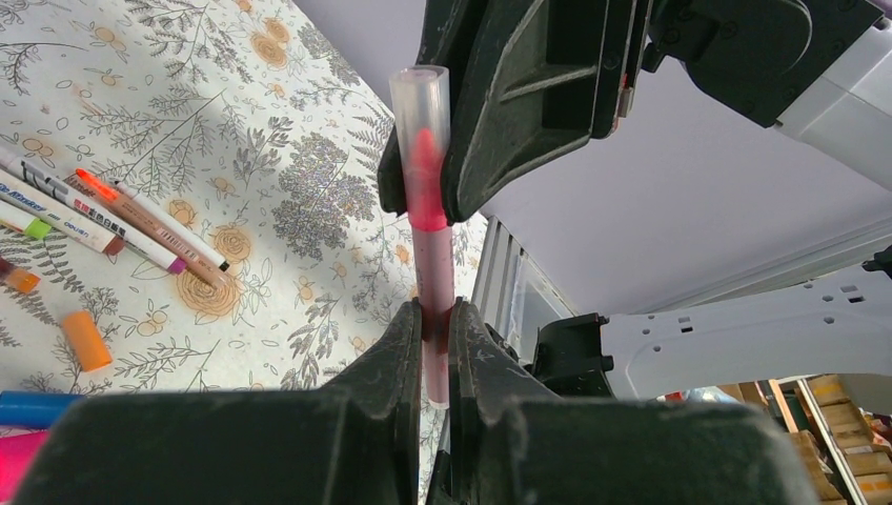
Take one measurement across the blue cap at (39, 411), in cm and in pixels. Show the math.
Actual size ~ 1.6 cm
Opposite edges: (39, 429), (41, 393)
Size in pixels = sqrt((41 - 39)**2 + (429 - 393)**2) = 36 px
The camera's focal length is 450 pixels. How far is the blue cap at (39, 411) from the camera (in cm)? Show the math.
Distance from the camera = focal length * actual size / size in pixels = 450 * 1.6 / 36 = 20.0 cm
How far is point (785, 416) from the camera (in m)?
3.323
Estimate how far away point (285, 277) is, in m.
0.356
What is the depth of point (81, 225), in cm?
25.3
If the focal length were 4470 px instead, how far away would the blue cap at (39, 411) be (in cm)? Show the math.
Distance from the camera = focal length * actual size / size in pixels = 4470 * 1.6 / 36 = 198.7 cm
